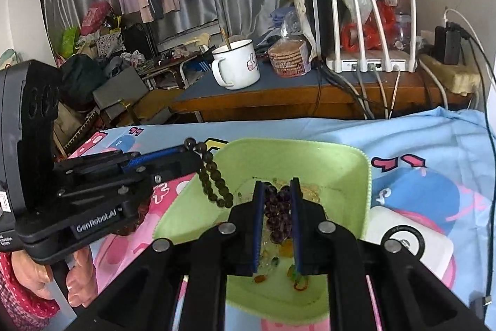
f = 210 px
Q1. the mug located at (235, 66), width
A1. approximately 3.6 in

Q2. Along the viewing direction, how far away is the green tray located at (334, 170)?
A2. approximately 8.7 in

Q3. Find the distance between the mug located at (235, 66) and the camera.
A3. approximately 15.8 in

